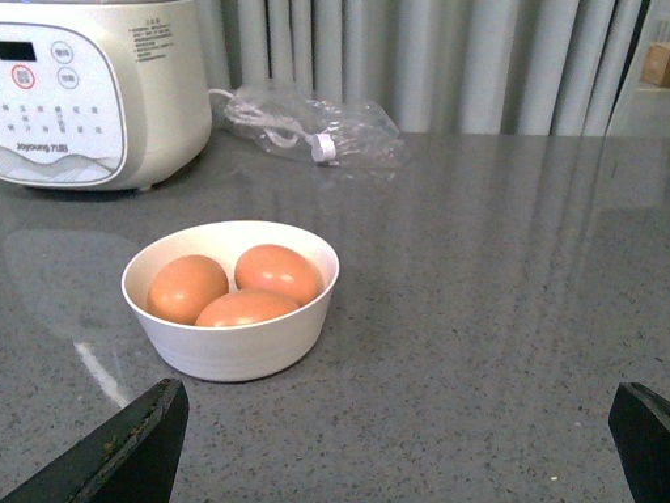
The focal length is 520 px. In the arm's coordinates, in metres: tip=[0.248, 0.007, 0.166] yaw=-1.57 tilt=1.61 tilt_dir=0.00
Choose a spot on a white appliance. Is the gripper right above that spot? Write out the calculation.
White appliance: pixel (72, 66)
Going straight down, the gripper lands: below the image
Gap right in the image ≈ -0.227 m
Gap up in the image ≈ 0.362 m
Image right, in the arm's axes = (cos(yaw), sin(yaw)) = (cos(-1.57), sin(-1.57)) = (0.001, -1.000)
Image up, in the arm's axes = (-sin(yaw), cos(yaw)) = (1.000, 0.001)
Move = gap right × image right + gap up × image up = -0.227 × (0.001, -1.000) + 0.362 × (1.000, 0.001) = (0.362, 0.227) m
Target = tip + move = (0.248, 0.007) + (0.362, 0.227) = (0.610, 0.234) m
Distance to move = √(0.362² + 0.227²) = 0.427 m
Lined up (within 0.02 m)? 0.427 ≥ 0.02, so no
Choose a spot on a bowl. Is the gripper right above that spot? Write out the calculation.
Bowl: pixel (246, 351)
Going straight down, the gripper lands: below the image
Gap right in the image ≈ -0.059 m
Gap up in the image ≈ 0.132 m
Image right, in the arm's axes = (cos(yaw), sin(yaw)) = (cos(-1.57), sin(-1.57)) = (0.001, -1.000)
Image up, in the arm's axes = (-sin(yaw), cos(yaw)) = (1.000, 0.001)
Move = gap right × image right + gap up × image up = -0.059 × (0.001, -1.000) + 0.132 × (1.000, 0.001) = (0.132, 0.059) m
Target = tip + move = (0.248, 0.007) + (0.132, 0.059) = (0.380, 0.066) m
Distance to move = √(0.132² + 0.059²) = 0.145 m
Lined up (within 0.02 m)? 0.145 ≥ 0.02, so no
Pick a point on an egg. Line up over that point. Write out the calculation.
Egg: pixel (266, 266)
Going straight down, the gripper lands: below the image
Gap right in the image ≈ -0.057 m
Gap up in the image ≈ 0.197 m
Image right, in the arm's axes = (cos(yaw), sin(yaw)) = (cos(-1.57), sin(-1.57)) = (0.001, -1.000)
Image up, in the arm's axes = (-sin(yaw), cos(yaw)) = (1.000, 0.001)
Move = gap right × image right + gap up × image up = -0.057 × (0.001, -1.000) + 0.197 × (1.000, 0.001) = (0.197, 0.057) m
Target = tip + move = (0.248, 0.007) + (0.197, 0.057) = (0.445, 0.064) m
Distance to move = √(0.197² + 0.057²) = 0.205 m
Lined up to begin with (within 0.02 m)? 0.205 ≥ 0.02, so no
